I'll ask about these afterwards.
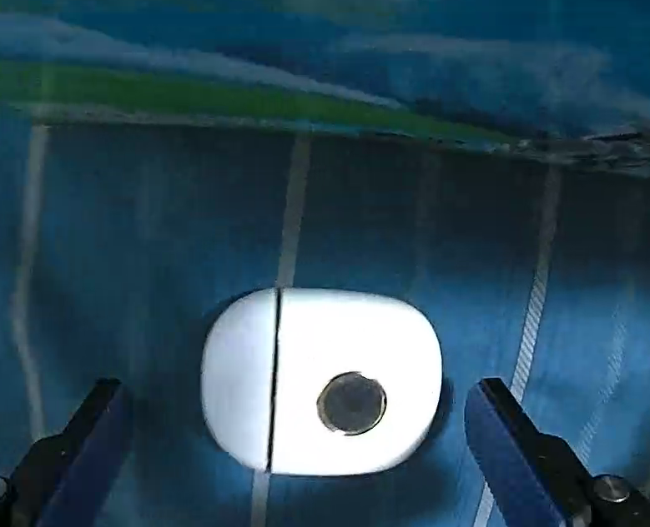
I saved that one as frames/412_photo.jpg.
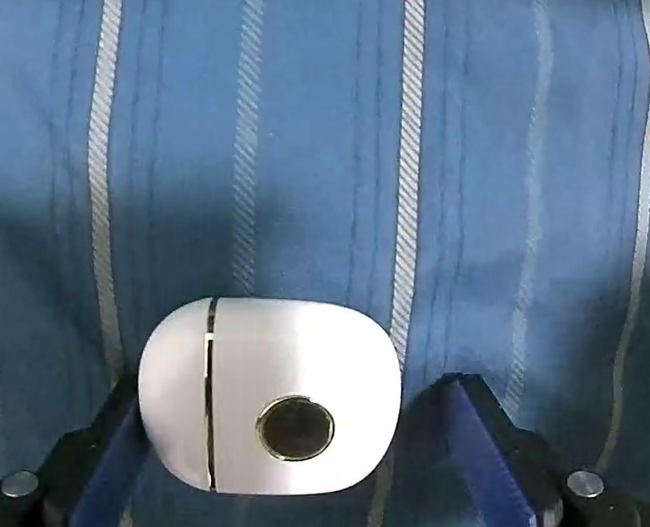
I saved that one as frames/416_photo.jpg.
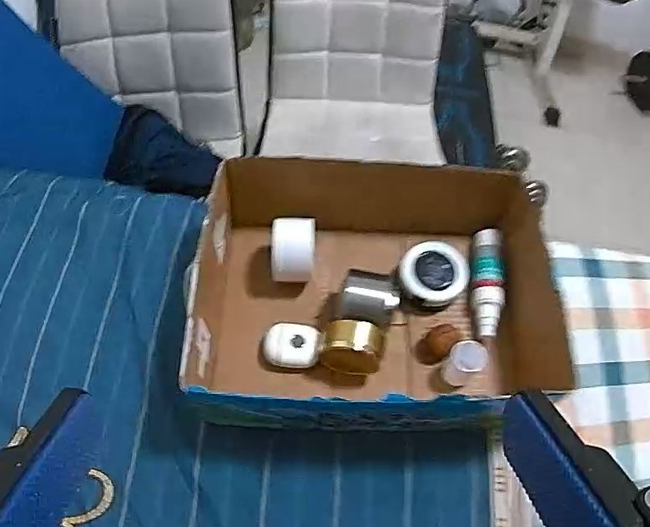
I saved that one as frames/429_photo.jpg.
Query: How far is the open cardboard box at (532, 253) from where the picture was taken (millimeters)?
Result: 501 mm.
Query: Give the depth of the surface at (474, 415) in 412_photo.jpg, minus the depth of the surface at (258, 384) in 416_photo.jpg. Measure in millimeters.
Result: 22 mm.
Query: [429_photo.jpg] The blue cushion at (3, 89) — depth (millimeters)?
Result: 671 mm.
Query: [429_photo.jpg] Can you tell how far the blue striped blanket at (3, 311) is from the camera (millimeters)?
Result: 493 mm.
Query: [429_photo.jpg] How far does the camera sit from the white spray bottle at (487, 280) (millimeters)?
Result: 538 mm.
